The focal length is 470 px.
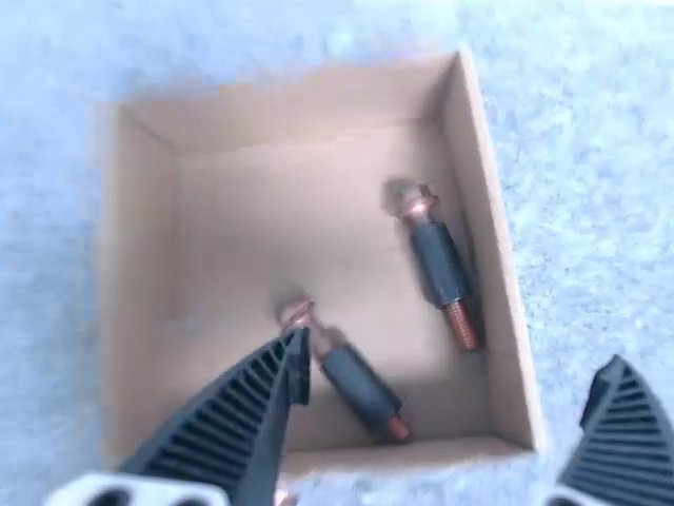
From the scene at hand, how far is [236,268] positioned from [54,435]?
0.377 ft

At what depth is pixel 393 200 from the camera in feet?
0.753

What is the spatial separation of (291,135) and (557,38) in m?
0.144

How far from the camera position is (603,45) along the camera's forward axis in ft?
0.783

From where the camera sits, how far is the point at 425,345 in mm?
213

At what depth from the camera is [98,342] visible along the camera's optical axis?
0.232m

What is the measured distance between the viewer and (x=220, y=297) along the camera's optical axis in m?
0.227

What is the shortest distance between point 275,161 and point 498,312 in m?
0.132

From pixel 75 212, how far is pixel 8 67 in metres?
0.105

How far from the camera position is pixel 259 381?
0.338 ft

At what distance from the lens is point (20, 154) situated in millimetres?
260

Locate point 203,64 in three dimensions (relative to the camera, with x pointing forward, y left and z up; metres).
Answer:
(0.261, 0.079, 0.103)

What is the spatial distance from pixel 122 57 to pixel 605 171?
26.1 cm

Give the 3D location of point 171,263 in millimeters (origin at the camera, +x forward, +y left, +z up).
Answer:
(226, 84, -5)

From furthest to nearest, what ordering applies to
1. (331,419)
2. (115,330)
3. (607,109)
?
(607,109)
(331,419)
(115,330)

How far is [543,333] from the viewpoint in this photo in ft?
0.692

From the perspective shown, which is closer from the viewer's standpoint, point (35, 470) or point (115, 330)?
point (115, 330)

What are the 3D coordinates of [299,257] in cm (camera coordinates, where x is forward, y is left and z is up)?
(22.8, 2.4, -0.2)

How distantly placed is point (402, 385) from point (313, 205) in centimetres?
9.5

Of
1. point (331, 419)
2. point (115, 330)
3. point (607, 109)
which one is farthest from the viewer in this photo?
point (607, 109)

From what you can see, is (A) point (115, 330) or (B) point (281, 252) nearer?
(A) point (115, 330)

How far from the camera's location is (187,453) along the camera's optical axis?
0.271 feet

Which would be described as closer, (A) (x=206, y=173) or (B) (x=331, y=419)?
(B) (x=331, y=419)
